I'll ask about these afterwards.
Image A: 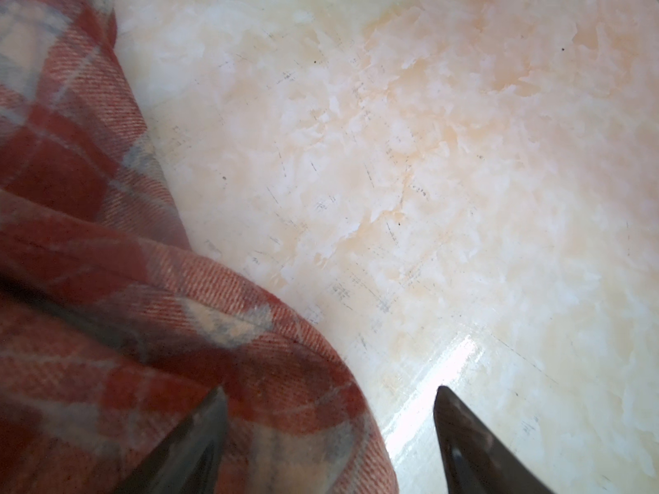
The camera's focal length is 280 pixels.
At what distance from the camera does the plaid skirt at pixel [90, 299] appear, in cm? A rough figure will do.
Approximately 11 cm
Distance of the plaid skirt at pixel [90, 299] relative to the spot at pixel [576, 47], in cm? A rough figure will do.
Approximately 43 cm
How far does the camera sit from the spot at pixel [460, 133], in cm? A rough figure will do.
Approximately 22 cm
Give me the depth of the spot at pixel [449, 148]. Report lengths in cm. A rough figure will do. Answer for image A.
Approximately 21 cm
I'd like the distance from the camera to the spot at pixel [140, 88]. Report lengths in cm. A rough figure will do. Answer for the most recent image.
Approximately 19 cm
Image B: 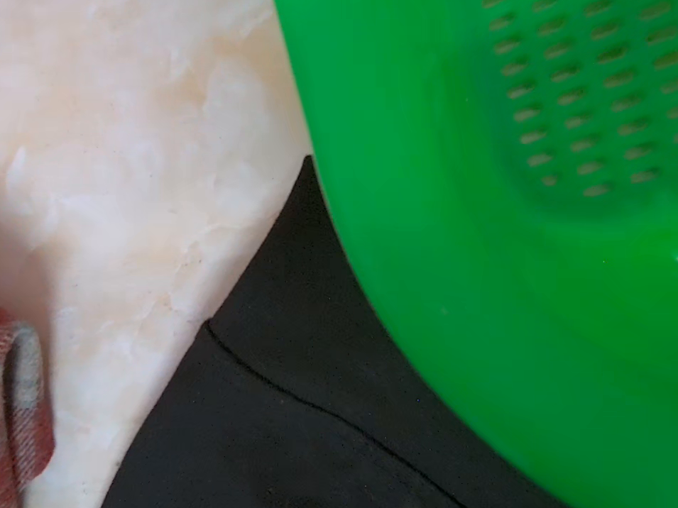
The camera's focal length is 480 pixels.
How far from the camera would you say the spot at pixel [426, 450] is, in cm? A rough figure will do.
Approximately 16 cm
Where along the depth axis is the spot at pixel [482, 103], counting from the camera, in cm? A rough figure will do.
Approximately 16 cm
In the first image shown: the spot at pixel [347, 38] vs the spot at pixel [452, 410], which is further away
The spot at pixel [347, 38]
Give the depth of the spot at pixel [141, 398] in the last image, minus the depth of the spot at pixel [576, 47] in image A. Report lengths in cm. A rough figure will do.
-9 cm
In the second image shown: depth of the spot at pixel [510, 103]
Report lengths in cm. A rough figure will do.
Approximately 16 cm
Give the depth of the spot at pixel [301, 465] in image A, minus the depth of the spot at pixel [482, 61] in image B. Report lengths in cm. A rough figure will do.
-6 cm
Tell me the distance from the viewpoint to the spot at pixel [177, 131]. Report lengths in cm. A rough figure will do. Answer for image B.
Approximately 17 cm
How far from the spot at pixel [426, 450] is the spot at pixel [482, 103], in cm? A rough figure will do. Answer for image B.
Approximately 10 cm
